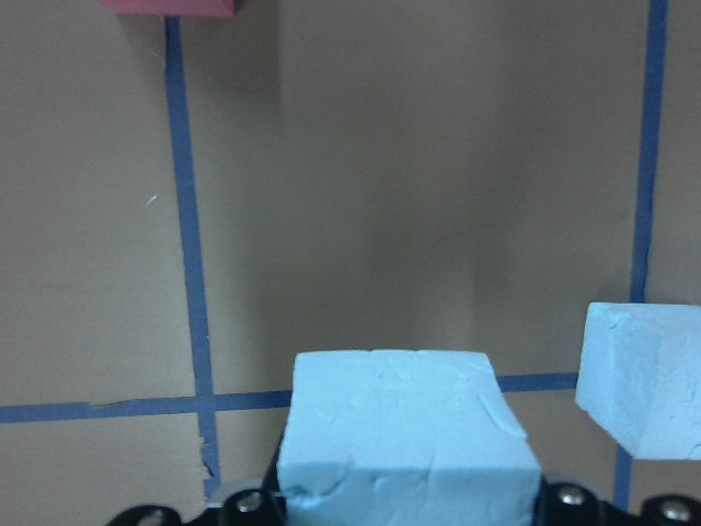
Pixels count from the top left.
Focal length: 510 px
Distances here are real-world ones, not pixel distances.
[request] Tell me the distance between pixel [33, 56] and pixel [512, 372].
[reply] My estimate is 11.8 inches.
[request] Measure the straight-line distance from pixel [443, 458] to pixel [474, 277].
[reply] About 6.8 inches.
[request] Give a pixel on the held block, and its distance along the optical axis in inches.
[reply] [405, 422], 5.0 inches
